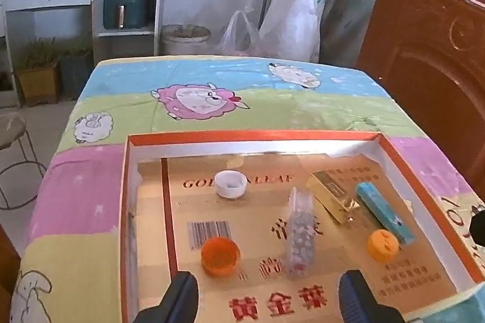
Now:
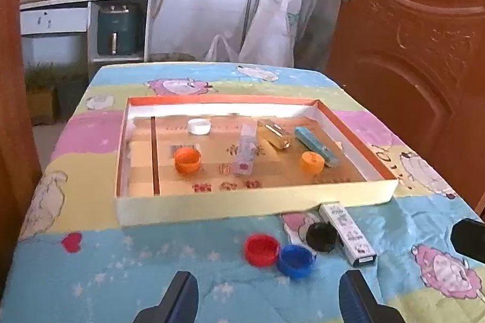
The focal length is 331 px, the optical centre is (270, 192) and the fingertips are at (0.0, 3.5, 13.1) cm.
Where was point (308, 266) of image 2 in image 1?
out of view
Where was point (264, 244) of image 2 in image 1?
out of view
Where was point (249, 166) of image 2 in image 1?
[308, 268]
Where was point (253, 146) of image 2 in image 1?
[313, 232]
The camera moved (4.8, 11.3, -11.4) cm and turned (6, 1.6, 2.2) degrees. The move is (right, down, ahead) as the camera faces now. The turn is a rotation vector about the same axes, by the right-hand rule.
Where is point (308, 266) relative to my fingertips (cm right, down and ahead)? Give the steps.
Same point in image 1: out of view, so can't triangulate
Estimated depth ≈ 26.8 cm
Right of the camera ≈ 3.1 cm
Down from the camera ≈ 6.2 cm
Offset = (right, down, depth) - fingertips = (3.1, 6.2, 26.8) - (0.0, 3.5, 13.1) = (3.1, 2.7, 13.7) cm
Is that point where the fingertips would close? no
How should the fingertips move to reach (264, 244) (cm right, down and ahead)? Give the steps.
Same point in image 1: out of view, so can't triangulate
Estimated depth ≈ 28.1 cm
Right of the camera = (x - centre x) · depth / focal length = (264 - 270) · 28.1 / 331 = -0.5 cm
Down from the camera = (y - centre y) · depth / focal length = (244 - 192) · 28.1 / 331 = 4.4 cm
Offset = (right, down, depth) - fingertips = (-0.5, 4.4, 28.1) - (0.0, 3.5, 13.1) = (-0.5, 0.9, 15.0) cm
Is that point where the fingertips would close? no
